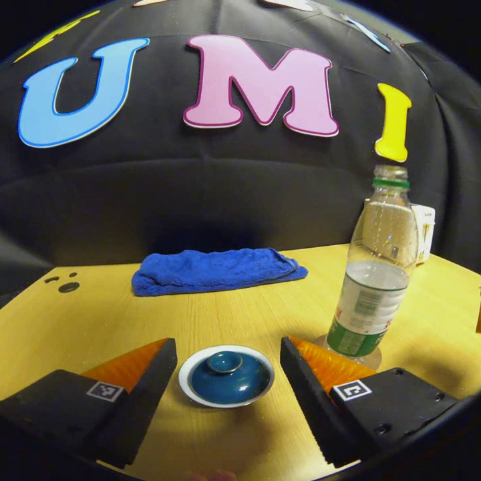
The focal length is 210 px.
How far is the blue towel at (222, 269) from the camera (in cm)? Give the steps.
Actual size ≈ 32.0 cm
Endpoints: (133, 275), (299, 264)
Size in pixels = √((299 - 133)² + (275 - 264)²) = 166 px
Depth = focal length · actual size / size in pixels = 210 · 32.0 / 166 = 40.5 cm
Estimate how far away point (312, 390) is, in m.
0.072
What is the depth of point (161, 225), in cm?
44.9
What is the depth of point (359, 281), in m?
0.137
